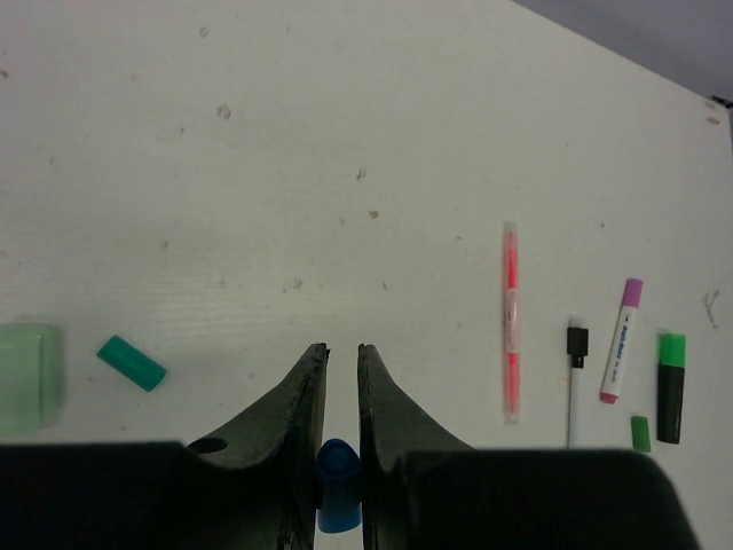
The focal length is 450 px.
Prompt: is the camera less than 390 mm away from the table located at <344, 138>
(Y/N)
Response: Y

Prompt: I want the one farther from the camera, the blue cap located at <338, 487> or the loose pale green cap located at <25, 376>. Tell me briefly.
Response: That would be the loose pale green cap.

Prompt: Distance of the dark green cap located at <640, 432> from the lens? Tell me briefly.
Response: It's 402 mm away.

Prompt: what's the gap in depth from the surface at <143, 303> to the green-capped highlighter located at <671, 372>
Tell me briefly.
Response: 206 mm.

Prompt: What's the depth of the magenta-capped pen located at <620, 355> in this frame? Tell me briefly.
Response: 397 mm, roughly.

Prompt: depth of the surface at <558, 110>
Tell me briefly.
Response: It's roughly 401 mm from the lens.

